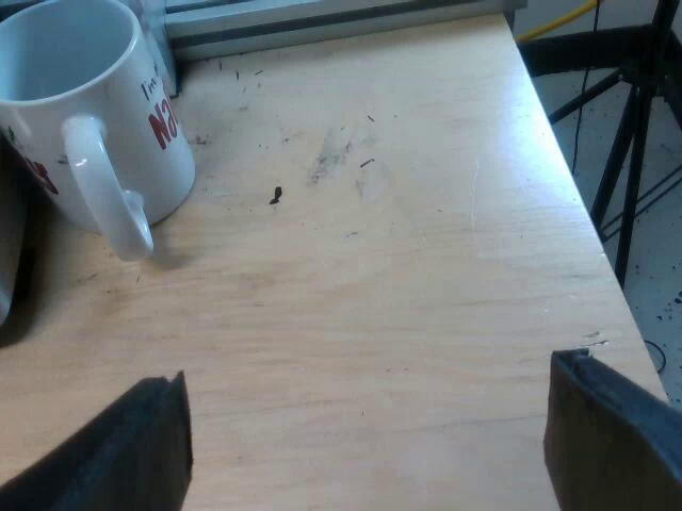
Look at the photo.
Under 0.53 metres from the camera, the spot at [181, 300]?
Yep
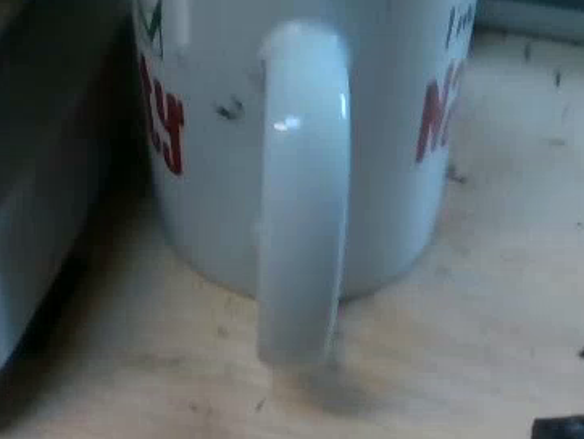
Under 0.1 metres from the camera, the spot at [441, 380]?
Nope
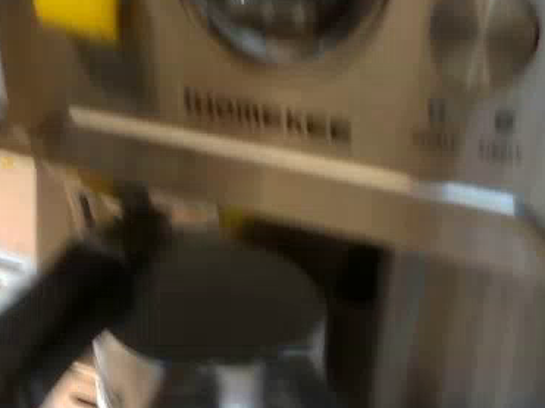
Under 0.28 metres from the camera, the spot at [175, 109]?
Yep
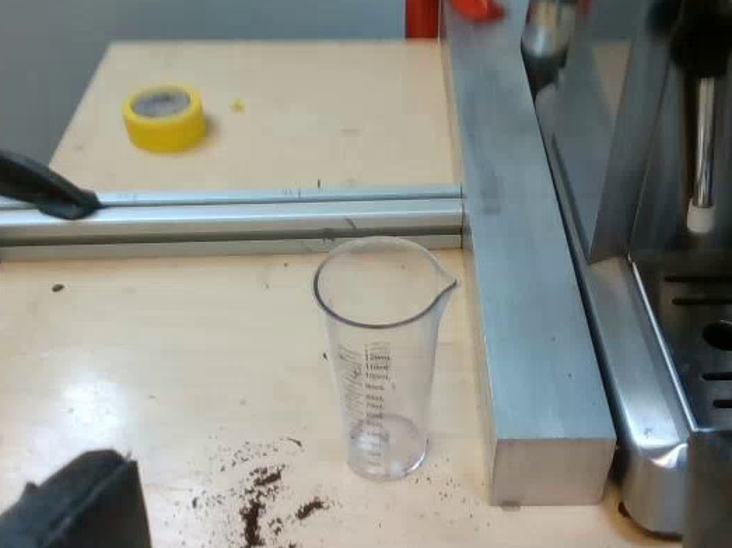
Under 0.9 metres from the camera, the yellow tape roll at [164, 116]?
Yep
